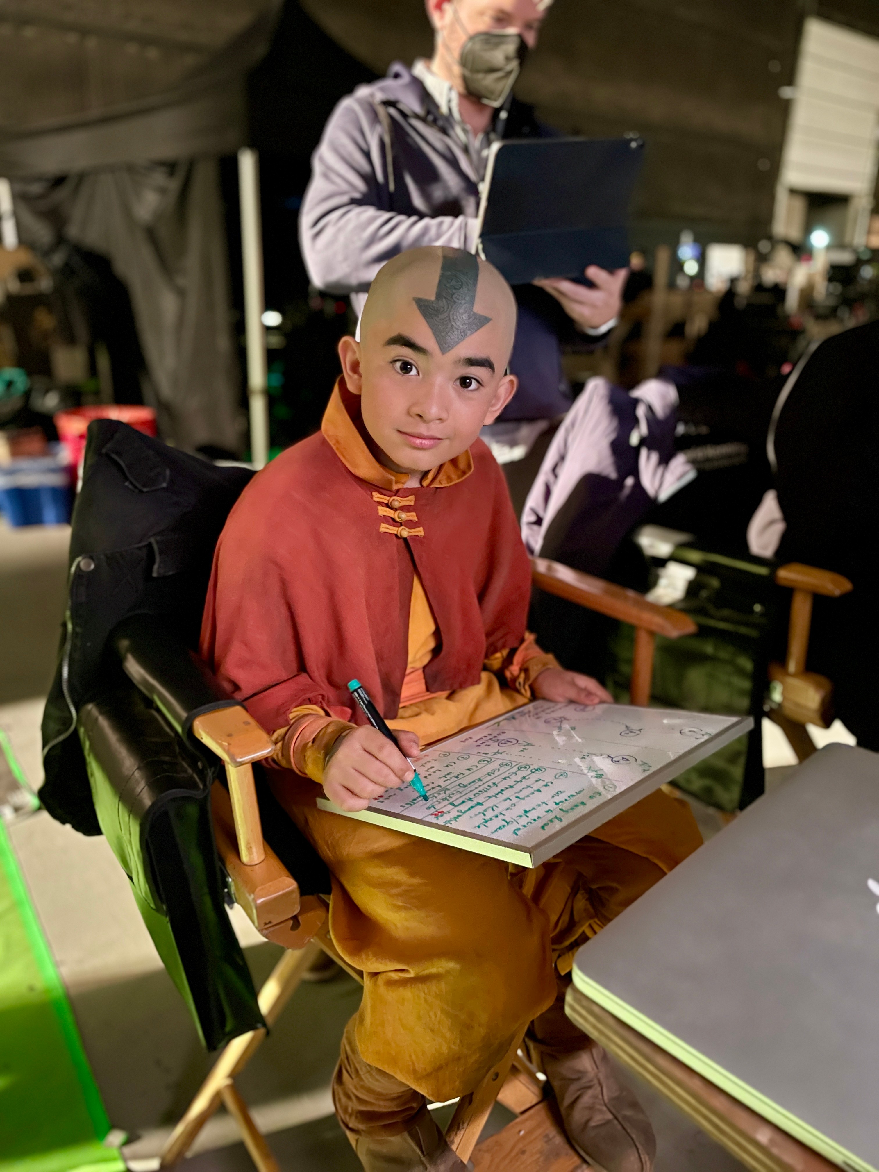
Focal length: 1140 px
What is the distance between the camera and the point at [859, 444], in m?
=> 1.78 m
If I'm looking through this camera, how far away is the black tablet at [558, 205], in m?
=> 1.74 m
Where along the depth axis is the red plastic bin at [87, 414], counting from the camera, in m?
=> 4.33 m
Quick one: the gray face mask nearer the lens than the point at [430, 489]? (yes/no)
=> no
